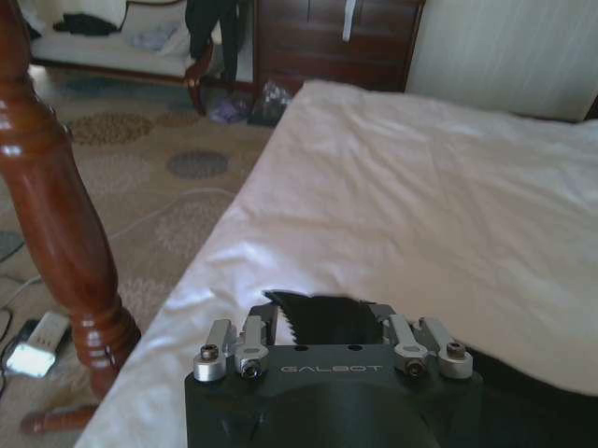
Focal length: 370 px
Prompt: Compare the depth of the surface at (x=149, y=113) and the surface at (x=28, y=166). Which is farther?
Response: The surface at (x=149, y=113).

